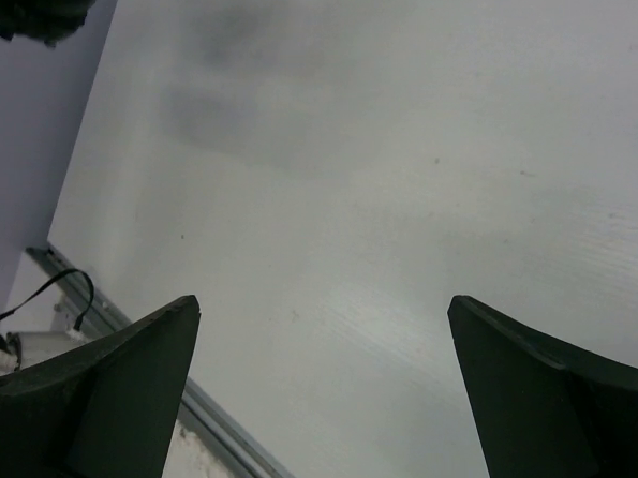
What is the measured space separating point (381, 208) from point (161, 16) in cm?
47.2

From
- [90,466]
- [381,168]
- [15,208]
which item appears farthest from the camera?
[15,208]

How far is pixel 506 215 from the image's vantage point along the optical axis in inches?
10.21

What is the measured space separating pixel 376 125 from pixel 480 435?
0.256m

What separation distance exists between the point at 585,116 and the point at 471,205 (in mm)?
82

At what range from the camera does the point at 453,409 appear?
0.854 ft

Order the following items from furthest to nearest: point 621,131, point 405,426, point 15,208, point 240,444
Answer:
point 15,208
point 240,444
point 405,426
point 621,131

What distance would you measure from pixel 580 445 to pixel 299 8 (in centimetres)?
43.3

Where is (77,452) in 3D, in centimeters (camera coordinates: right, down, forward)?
(-4.5, 4.0, 7.9)

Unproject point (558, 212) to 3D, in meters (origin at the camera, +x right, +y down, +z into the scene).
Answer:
(0.140, -0.015, 0.242)

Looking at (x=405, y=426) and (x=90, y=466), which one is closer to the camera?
(x=90, y=466)

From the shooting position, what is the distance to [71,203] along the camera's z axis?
67.3cm

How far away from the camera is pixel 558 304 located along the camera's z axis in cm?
23.4

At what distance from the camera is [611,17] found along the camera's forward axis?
0.240 metres

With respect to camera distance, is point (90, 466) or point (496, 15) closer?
point (90, 466)

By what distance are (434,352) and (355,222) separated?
114 mm

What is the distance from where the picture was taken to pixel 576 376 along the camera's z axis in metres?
0.077

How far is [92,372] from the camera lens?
8.6cm

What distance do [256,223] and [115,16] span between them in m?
0.525

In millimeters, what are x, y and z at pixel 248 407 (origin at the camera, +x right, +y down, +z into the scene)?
(-62, 148, 369)

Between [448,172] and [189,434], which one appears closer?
[448,172]

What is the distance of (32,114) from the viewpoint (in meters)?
0.685

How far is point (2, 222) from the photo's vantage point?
704 mm
